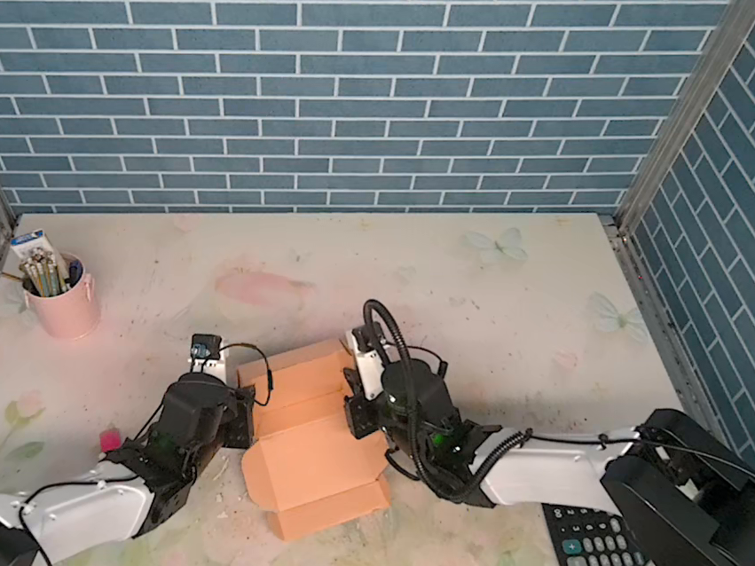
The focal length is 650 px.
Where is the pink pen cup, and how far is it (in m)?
(79, 307), 1.012 m
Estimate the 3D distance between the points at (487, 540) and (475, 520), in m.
0.03
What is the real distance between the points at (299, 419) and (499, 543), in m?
0.31
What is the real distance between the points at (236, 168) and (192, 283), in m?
0.22
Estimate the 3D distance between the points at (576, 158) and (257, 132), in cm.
57.2
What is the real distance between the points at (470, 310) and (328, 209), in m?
0.33
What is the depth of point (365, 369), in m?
0.81
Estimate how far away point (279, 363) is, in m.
0.88
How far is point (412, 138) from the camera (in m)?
1.13
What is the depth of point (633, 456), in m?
0.52
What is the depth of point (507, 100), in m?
1.07
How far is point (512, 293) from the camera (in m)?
1.14
